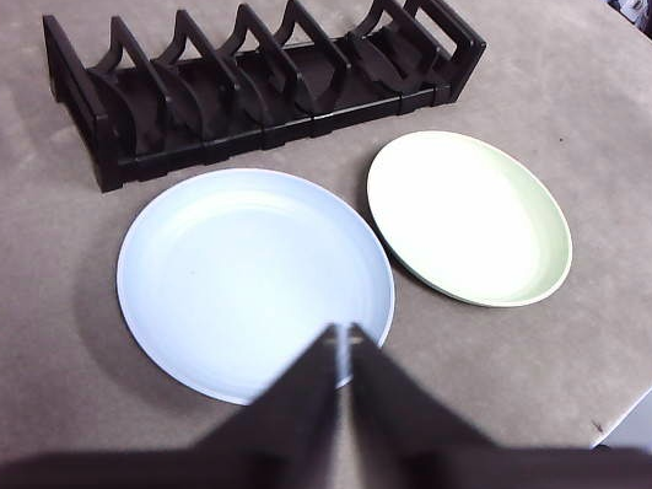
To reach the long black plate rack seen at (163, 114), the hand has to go left.
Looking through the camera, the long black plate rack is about four hundred twenty-eight millimetres away.
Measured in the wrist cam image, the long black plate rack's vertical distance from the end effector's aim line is four millimetres up.
